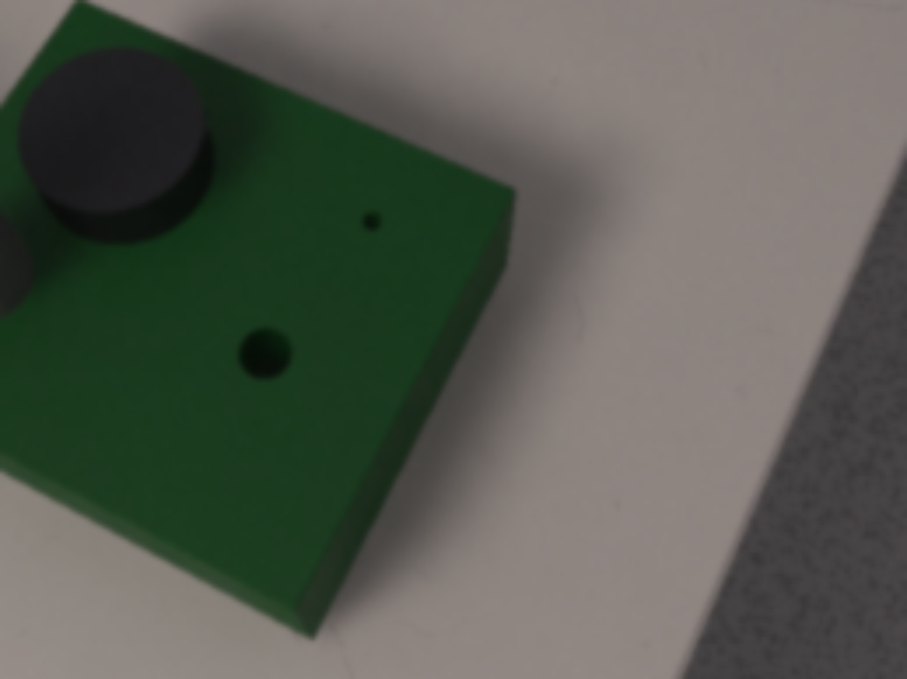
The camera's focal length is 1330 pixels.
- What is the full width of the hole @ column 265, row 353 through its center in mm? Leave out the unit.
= 13
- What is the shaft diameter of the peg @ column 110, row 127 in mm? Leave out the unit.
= 46
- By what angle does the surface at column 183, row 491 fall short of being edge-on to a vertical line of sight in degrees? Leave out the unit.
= 90
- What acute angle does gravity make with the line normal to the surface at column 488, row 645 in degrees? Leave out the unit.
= 0
